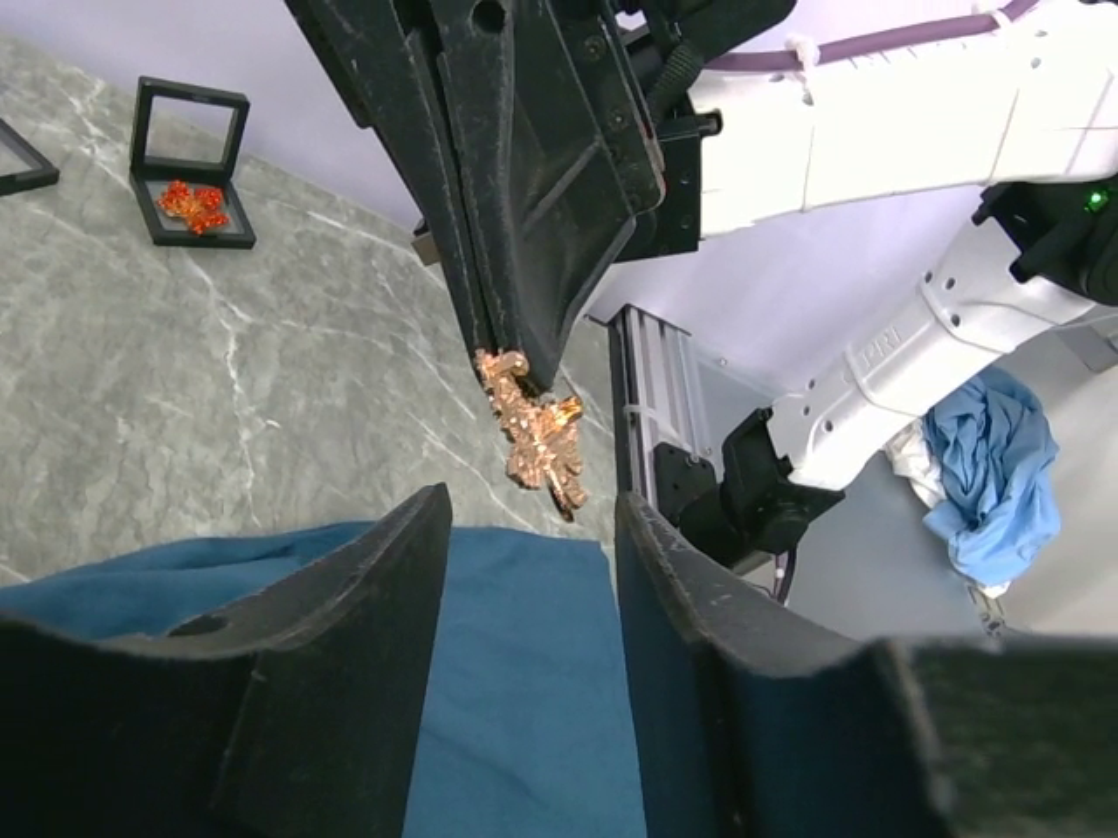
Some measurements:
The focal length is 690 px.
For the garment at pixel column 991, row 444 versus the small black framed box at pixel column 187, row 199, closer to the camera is the small black framed box.
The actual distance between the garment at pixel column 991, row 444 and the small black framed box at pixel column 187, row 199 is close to 90.1 cm.
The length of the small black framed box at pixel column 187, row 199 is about 10.6 cm.
